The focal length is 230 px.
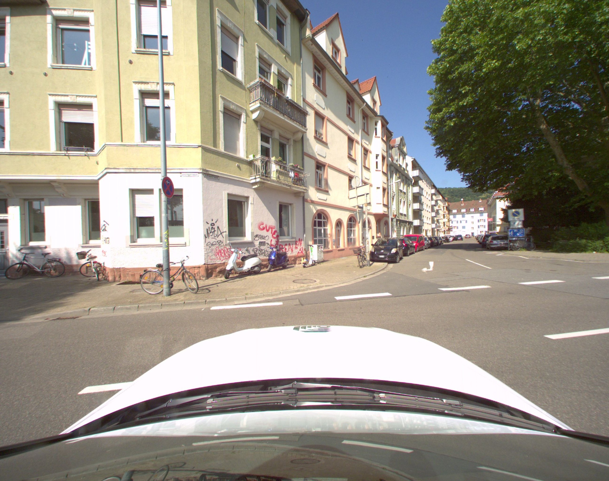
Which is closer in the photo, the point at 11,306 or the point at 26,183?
the point at 11,306

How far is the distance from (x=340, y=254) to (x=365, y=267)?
570cm

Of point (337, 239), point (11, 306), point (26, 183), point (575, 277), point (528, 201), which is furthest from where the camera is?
point (528, 201)

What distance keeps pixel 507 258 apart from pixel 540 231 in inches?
514

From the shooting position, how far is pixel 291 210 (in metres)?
13.2

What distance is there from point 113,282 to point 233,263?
4341 mm

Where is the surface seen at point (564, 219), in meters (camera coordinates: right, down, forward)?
(23.29, -1.74, 20.80)

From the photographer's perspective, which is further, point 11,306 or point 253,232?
point 253,232

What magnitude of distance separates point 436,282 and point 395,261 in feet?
20.1

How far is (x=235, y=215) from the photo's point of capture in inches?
478

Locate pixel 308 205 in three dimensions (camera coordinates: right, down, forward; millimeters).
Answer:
(9, -2053, 14276)

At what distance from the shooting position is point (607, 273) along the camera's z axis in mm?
8212

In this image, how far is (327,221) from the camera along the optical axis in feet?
53.9

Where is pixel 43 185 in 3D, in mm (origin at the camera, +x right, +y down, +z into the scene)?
(-11347, -2257, 9730)

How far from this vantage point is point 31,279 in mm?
9382

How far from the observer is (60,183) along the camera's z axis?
31.5 ft

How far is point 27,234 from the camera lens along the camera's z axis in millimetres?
10033

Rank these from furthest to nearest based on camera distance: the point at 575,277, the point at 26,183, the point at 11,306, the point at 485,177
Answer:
1. the point at 485,177
2. the point at 26,183
3. the point at 575,277
4. the point at 11,306

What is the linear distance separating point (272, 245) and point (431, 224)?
170ft

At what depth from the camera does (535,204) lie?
2435cm

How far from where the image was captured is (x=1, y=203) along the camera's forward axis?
10.8 meters

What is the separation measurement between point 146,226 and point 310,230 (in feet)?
28.1

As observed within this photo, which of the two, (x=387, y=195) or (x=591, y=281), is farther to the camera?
(x=387, y=195)
